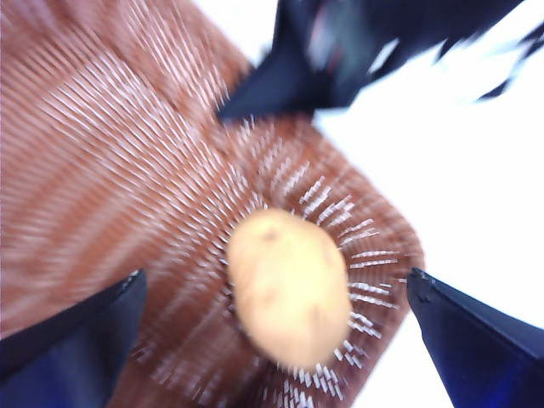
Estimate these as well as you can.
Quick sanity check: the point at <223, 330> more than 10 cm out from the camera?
Yes
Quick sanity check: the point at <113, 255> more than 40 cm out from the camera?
No
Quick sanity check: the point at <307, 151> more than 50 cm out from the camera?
No
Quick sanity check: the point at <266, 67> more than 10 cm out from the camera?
Yes
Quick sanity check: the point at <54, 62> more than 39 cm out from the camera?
No
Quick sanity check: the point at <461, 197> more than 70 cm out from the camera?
No
